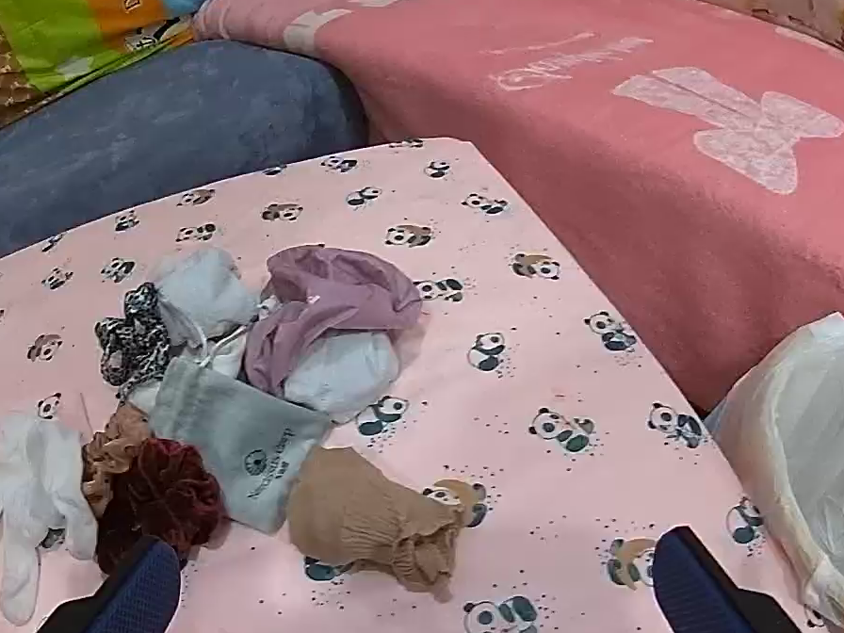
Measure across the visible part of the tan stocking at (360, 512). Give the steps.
Actual span ≈ 8.0 cm
Endpoints: (290, 492), (456, 541)
Span in the image = √((456 − 290)² + (541 − 492)²) = 173 px
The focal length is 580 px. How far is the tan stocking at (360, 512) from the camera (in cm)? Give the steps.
Depth = focal length × actual span / span in the image = 580 × 8.0 / 173 = 26.8 cm
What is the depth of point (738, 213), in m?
0.407
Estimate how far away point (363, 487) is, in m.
0.262
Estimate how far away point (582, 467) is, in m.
0.301
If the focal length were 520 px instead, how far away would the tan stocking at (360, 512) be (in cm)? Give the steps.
Depth = focal length × actual span / span in the image = 520 × 8.0 / 173 = 24.0 cm
